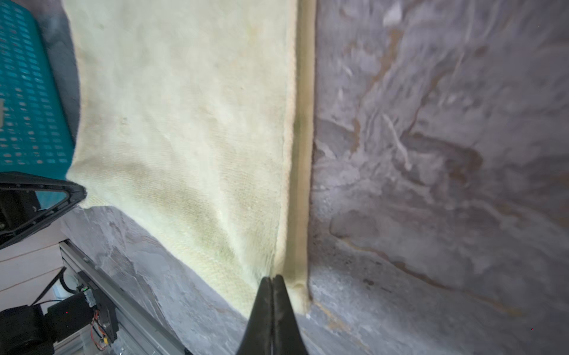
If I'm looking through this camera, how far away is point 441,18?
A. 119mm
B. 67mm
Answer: B
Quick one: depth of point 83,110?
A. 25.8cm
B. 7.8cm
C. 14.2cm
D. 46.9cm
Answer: A
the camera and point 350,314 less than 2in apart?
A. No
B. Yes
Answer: A
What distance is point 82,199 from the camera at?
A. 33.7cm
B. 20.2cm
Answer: B
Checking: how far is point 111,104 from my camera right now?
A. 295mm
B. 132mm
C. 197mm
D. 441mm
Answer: C
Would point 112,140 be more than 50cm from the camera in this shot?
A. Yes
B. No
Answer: B
